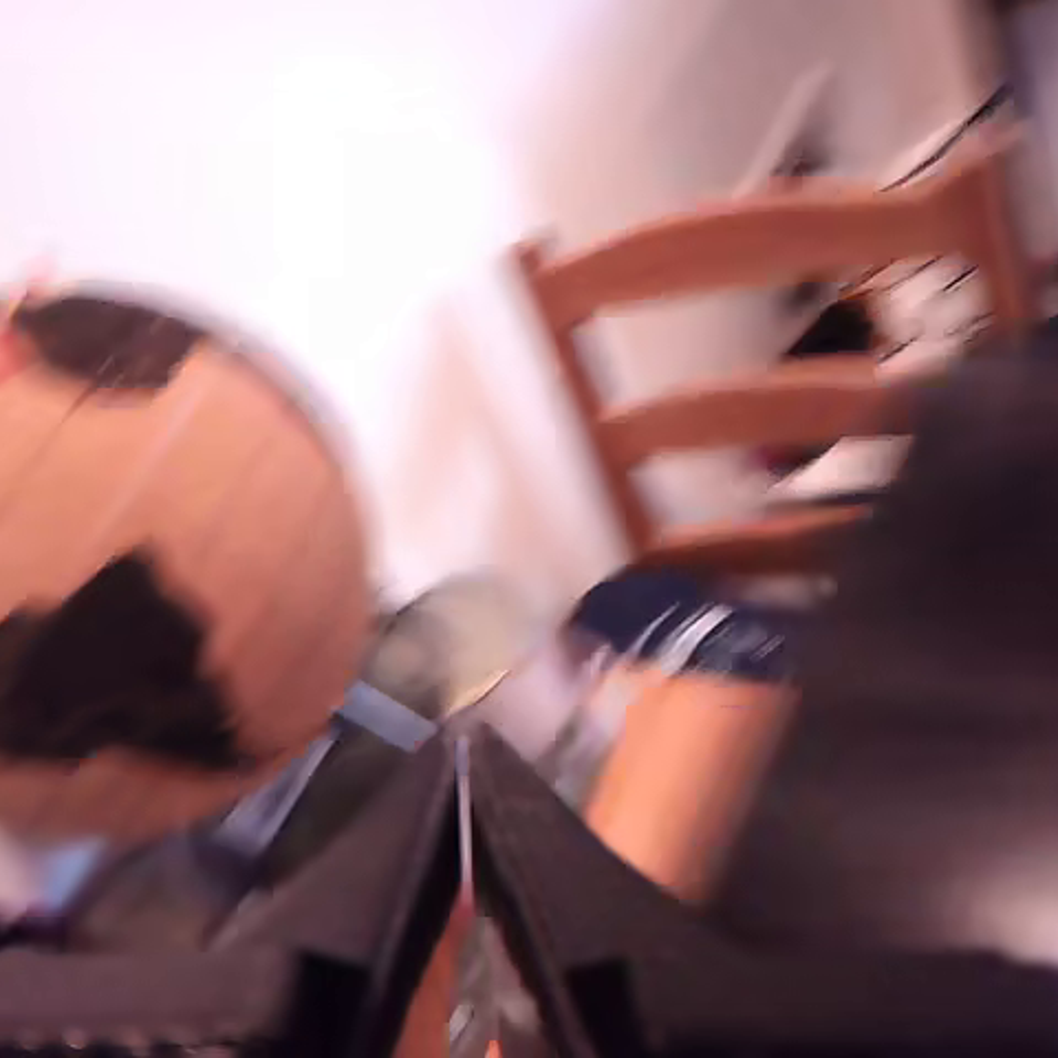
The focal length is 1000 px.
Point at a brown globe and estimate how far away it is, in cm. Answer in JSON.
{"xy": [73, 567], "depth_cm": 34.9}
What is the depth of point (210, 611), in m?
0.376
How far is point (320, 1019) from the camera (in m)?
0.060
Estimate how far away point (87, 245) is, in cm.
60.6
